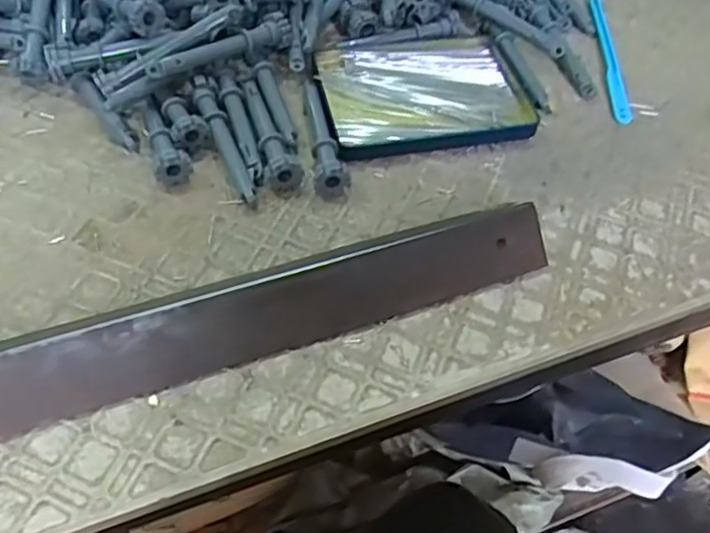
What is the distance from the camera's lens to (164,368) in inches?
11.43

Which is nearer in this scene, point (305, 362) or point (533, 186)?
point (305, 362)

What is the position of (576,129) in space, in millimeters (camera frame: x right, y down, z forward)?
(141, -87, 412)

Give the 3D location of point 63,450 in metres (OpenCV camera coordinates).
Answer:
(-0.123, 0.078, 0.273)

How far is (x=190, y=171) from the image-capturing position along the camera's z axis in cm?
36.2

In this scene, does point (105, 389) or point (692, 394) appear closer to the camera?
point (105, 389)

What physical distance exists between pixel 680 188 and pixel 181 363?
0.991 ft

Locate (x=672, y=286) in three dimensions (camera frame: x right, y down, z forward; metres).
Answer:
(0.168, 0.010, 0.343)

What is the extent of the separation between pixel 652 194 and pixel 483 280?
129 millimetres

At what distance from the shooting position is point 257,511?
1.01m

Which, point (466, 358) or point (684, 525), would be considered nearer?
point (466, 358)

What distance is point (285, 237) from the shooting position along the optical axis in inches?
13.74

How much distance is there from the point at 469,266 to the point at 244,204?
0.416 feet

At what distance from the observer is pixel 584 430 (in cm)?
98.5

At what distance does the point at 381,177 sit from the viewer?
14.94 inches

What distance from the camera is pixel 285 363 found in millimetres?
303

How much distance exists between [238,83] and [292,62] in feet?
0.13

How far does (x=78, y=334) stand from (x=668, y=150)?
1.167ft

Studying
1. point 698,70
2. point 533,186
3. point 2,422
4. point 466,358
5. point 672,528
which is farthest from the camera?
point 672,528

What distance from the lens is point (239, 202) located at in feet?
1.17

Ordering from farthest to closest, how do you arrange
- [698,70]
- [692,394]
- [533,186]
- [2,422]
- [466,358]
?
[692,394]
[698,70]
[533,186]
[466,358]
[2,422]

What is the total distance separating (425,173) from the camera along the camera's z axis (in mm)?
382

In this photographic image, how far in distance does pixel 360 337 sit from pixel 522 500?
632mm
